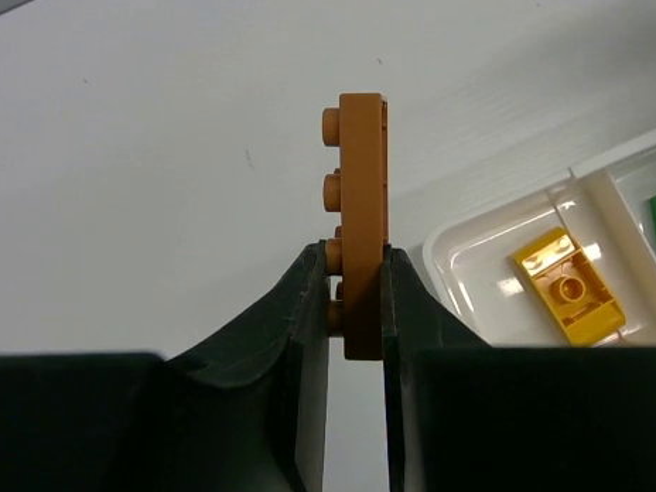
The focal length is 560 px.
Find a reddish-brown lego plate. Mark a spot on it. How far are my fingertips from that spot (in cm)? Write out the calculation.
Where the fingertips would meet: pixel (359, 259), depth ~ 14.9 cm
Reddish-brown lego plate: pixel (362, 156), depth ~ 12.3 cm
Ahead = object depth - fingertip depth = 12.3 - 14.9 = -2.6 cm
Right of the fingertips ~ 0.2 cm
Down from the fingertips ~ -2.6 cm
Total distance = sqrt(ahead**2 + right**2 + down**2) = sqrt((-2.6)**2 + 0.2**2 + (-2.6)**2) = 3.7 cm
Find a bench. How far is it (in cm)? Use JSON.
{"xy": [139, 133], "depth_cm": 35.2}
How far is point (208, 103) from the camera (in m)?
0.352
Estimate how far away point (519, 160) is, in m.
0.325
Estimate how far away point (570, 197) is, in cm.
31.2
